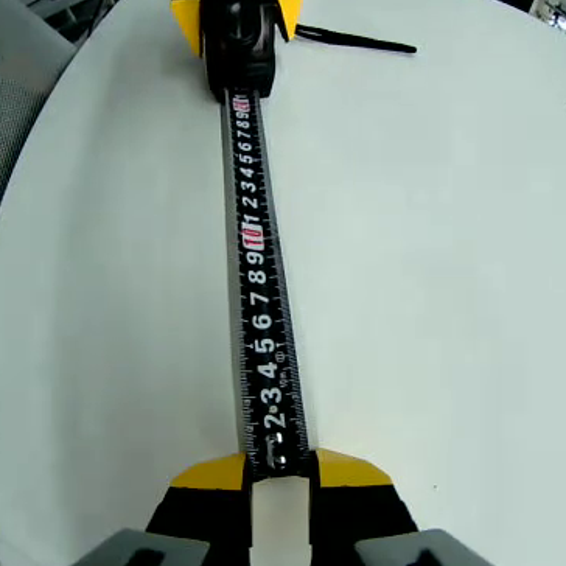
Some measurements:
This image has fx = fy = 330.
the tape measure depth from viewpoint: 5 inches.
